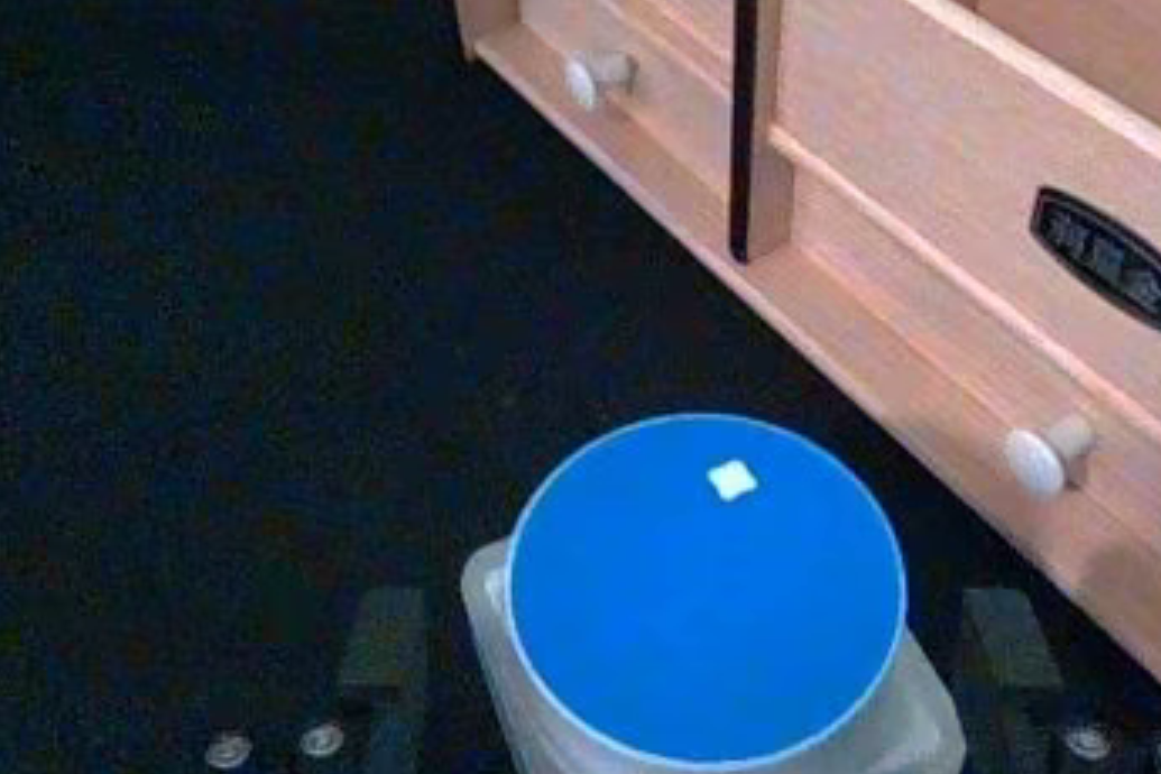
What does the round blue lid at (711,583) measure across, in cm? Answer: Maybe 5.2cm.
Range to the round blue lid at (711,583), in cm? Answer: 17.7cm.
